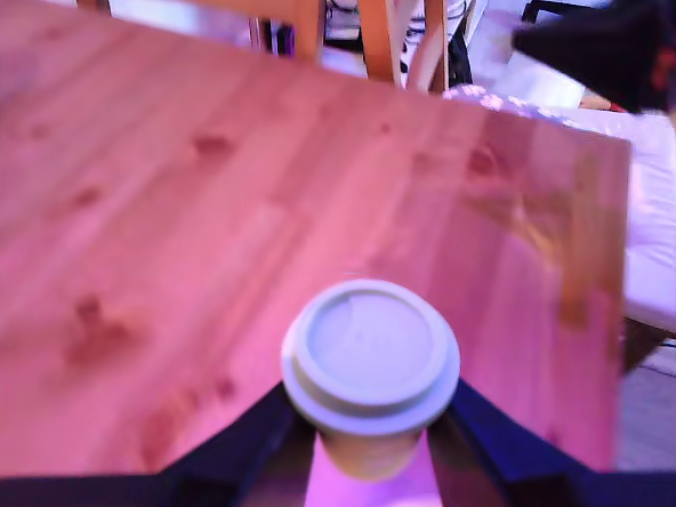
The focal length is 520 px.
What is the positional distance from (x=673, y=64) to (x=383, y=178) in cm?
20.7

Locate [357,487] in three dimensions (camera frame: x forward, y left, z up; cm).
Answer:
(26.9, -1.0, -12.1)

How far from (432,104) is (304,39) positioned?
0.191 m

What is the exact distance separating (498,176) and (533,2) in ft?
6.527

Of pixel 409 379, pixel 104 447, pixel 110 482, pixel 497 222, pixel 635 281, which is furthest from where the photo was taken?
pixel 635 281

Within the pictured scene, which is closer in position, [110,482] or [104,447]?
[110,482]

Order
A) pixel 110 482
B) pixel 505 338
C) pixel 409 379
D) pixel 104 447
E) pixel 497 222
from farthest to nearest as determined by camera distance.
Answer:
1. pixel 497 222
2. pixel 505 338
3. pixel 104 447
4. pixel 409 379
5. pixel 110 482

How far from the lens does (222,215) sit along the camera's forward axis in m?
0.391

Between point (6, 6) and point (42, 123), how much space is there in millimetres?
244

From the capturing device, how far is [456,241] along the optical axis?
1.255ft

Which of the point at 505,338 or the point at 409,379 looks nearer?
the point at 409,379

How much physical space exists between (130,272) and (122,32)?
1.099 feet

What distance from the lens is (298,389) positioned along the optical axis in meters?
0.094

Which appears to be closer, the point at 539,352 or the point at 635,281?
the point at 539,352

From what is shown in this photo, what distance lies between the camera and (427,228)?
38.9 cm

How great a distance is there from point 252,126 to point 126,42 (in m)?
0.198

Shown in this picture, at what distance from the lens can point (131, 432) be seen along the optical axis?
0.284m

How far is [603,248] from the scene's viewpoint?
0.383m

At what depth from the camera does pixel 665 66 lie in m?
0.288

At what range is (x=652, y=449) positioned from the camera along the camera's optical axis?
0.986m

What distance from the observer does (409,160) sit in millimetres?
440

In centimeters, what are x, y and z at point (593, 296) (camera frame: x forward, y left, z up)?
(35.5, -17.4, -2.9)

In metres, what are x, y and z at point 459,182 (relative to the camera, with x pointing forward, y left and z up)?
(0.424, -0.099, 0.059)
